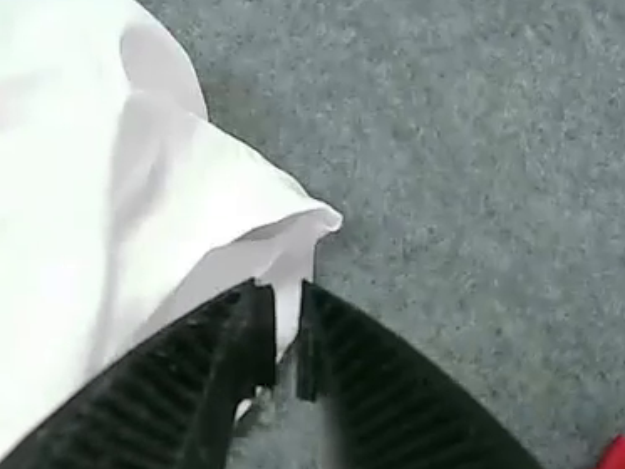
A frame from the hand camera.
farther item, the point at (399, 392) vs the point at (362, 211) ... point at (362, 211)
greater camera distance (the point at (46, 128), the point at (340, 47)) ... point at (340, 47)
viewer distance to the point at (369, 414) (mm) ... 101
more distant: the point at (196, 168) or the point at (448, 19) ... point at (448, 19)
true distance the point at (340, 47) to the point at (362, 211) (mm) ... 70
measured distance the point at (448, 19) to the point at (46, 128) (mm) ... 178
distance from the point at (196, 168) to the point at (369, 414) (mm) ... 150
